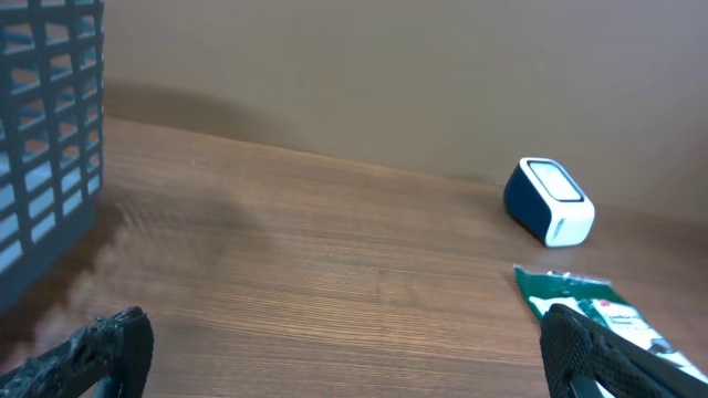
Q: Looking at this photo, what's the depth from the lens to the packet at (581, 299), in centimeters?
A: Looks like 40.1 centimeters.
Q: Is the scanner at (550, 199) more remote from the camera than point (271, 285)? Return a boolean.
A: True
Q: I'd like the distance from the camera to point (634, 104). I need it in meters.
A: Point (634, 104) sits about 0.595 meters away.
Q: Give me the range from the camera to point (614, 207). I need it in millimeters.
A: It's 706 millimeters away.
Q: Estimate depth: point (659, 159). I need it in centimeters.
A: Point (659, 159) sits about 65.2 centimeters away.
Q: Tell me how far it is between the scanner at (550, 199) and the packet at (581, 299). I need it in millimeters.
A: It's about 149 millimeters.
